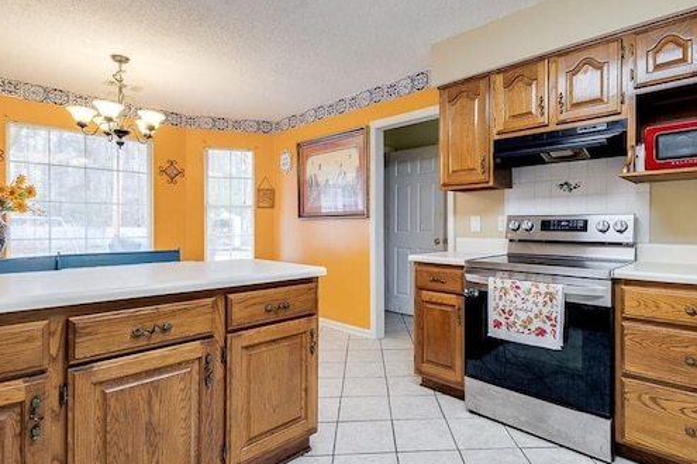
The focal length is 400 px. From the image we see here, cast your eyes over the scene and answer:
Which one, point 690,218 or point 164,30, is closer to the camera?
point 690,218

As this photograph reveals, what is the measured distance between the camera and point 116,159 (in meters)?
4.51

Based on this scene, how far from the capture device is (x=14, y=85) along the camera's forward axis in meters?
3.95

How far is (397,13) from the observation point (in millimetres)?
2463

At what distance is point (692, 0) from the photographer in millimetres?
1720

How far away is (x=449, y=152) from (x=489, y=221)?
57 centimetres

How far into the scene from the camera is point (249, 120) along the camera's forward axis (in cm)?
518

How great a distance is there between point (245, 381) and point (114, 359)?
1.64ft

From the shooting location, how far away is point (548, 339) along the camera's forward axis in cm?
192

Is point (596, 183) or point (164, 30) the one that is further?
point (164, 30)

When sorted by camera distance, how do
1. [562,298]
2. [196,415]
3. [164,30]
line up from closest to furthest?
[196,415], [562,298], [164,30]

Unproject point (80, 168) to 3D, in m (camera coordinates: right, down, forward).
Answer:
(-2.65, -0.64, 4.30)

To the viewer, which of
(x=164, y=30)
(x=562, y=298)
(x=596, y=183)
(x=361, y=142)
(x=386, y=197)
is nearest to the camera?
(x=562, y=298)

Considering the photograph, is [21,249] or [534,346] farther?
[21,249]

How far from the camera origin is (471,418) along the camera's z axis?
7.40ft

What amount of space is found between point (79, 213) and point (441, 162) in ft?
12.0

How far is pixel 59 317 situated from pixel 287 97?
3364 mm

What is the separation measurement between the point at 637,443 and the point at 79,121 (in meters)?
3.79

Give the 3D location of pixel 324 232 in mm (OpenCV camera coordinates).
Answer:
(-245, 9, 4515)

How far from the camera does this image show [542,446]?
6.33ft

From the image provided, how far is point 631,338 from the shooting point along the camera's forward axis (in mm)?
1723

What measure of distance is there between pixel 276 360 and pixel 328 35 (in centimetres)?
217

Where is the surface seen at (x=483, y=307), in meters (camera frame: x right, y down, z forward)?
(0.77, 0.43, 2.22)
